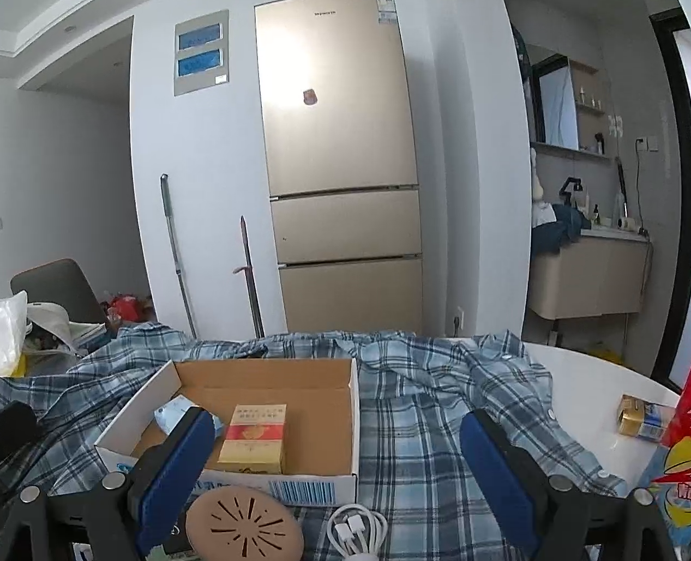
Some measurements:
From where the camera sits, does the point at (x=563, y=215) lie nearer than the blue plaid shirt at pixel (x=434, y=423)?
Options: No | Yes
No
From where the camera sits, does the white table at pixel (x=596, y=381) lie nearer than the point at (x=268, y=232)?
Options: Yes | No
Yes
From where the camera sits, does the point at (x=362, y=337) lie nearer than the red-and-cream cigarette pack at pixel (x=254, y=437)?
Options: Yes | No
No
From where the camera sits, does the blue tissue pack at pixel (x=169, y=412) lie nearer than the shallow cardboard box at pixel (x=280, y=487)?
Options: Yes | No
No
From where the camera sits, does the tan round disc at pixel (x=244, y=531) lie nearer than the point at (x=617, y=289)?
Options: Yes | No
Yes
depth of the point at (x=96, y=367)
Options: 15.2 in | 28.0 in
15.2 in
